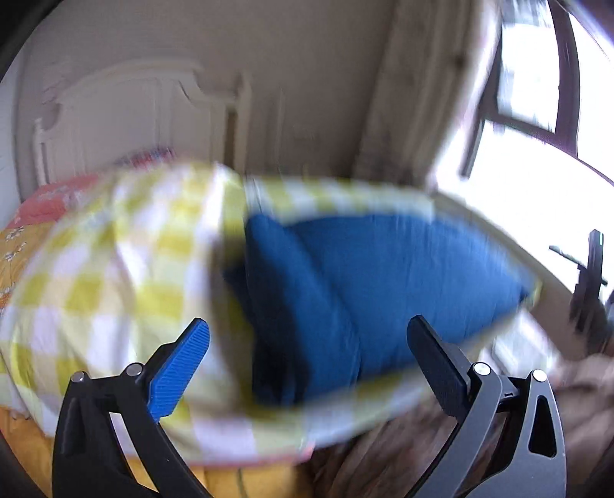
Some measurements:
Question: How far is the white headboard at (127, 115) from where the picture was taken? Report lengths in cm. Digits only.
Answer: 86.1

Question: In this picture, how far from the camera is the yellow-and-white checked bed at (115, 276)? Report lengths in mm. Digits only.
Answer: 237

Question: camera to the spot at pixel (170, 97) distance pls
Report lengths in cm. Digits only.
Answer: 90.5

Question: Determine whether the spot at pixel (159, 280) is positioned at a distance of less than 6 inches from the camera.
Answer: no

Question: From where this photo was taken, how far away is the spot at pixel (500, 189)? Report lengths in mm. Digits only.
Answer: 904

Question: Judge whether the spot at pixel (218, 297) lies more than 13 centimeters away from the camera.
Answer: yes

